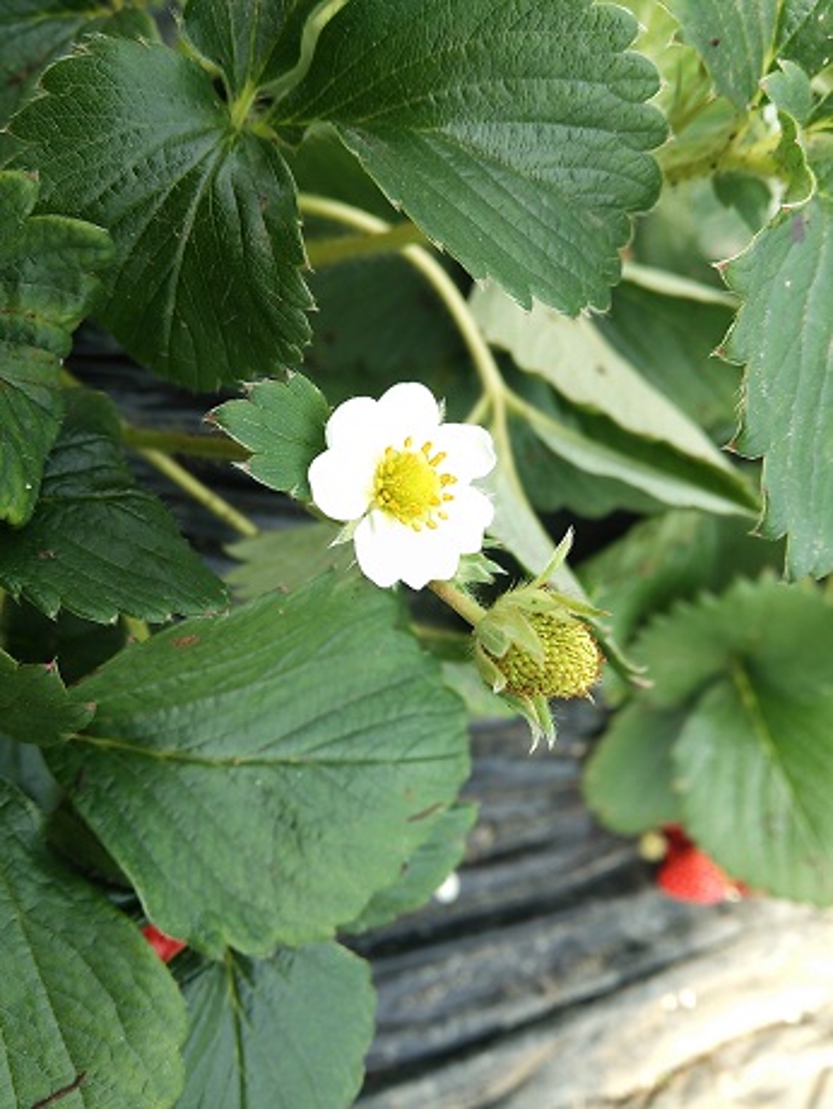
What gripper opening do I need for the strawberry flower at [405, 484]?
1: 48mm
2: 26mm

2: 26mm

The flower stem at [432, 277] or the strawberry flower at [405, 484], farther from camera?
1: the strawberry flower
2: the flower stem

2: the flower stem

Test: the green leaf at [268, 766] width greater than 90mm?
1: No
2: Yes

1: No

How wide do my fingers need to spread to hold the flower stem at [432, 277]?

3mm.

